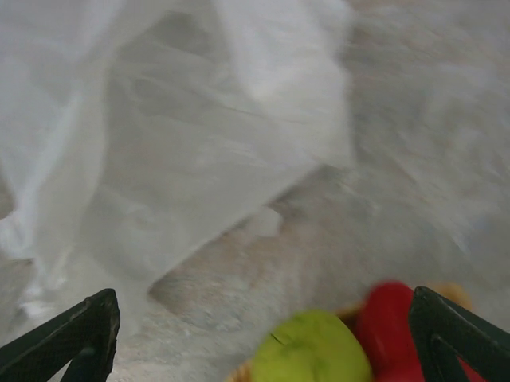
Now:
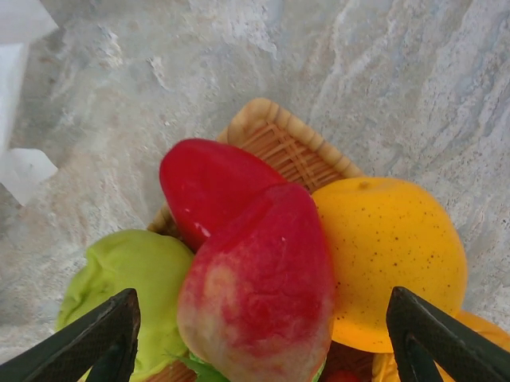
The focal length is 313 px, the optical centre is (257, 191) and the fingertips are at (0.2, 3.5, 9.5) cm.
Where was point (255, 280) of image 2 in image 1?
out of view
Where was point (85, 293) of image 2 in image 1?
[301, 340]
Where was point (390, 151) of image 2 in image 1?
out of view
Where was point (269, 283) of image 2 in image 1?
out of view
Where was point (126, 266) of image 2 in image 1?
[333, 341]
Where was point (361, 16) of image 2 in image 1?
out of view
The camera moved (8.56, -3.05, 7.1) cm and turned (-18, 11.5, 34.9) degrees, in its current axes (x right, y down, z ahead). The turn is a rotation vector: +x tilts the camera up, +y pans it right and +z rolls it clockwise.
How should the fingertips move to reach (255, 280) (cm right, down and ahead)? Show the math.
Same point in image 1: out of view, so can't triangulate
Estimated depth: about 9.8 cm
Right of the camera = (x - centre x) * depth / focal length = (255 - 257) * 9.8 / 313 = -0.1 cm
Down from the camera = (y - centre y) * depth / focal length = (280 - 191) * 9.8 / 313 = 2.8 cm
From the fingertips = (right, down, depth) - fingertips = (-0.1, 2.8, 9.8) - (0.2, 3.5, 9.5) = (-0.3, -0.7, 0.3) cm
Between the fingers? maybe
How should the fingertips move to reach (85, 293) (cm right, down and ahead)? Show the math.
Same point in image 1: (301, 340)
Lens distortion: small
Corrected for the turn = (301, 340) rotated by (18, -11.5, -34.9) degrees = (282, 207)
Disparity in x = 282 - 85 = 197 px
Pixels from centre = 282 - 257 = 25 px
Depth = (focal length * move right - pixels from centre * move ahead) / disparity = (313 * 8.56 - 25 * 7.1) / 197 = (2679.28 - 177.5) / 197 = 2501.78 / 197 = 12.7 cm
Right of the camera = (x - centre x) * depth / focal length = (85 - 257) * 12.7 / 313 = -7.0 cm
Down from the camera = (y - centre y) * depth / focal length = (293 - 191) * 12.7 / 313 = 4.1 cm
From the fingertips = (right, down, depth) - fingertips = (-7.0, 4.1, 12.7) - (0.2, 3.5, 9.5) = (-7.2, 0.6, 3.2) cm
Between the fingers? no
